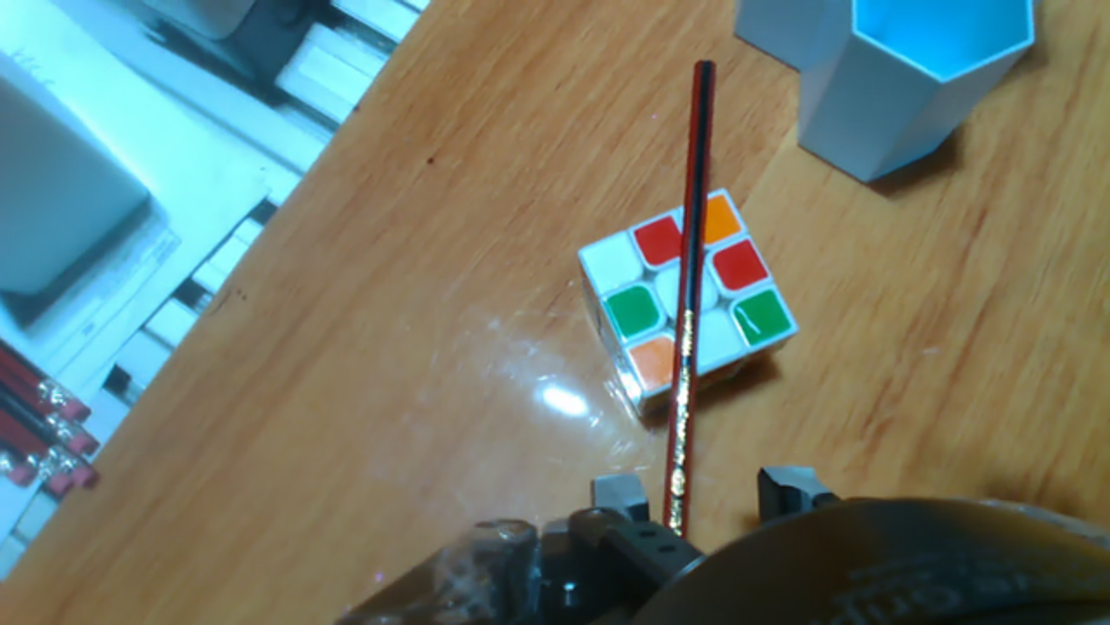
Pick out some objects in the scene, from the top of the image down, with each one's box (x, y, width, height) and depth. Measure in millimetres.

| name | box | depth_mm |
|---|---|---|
| light blue hexagonal cup | [798, 0, 237, 182] | 259 |
| white plastic container | [0, 54, 147, 241] | 299 |
| rubik's cube | [579, 189, 219, 226] | 258 |
| dark red pencil | [0, 340, 90, 82] | 314 |
| dark red pencil | [0, 436, 36, 50] | 308 |

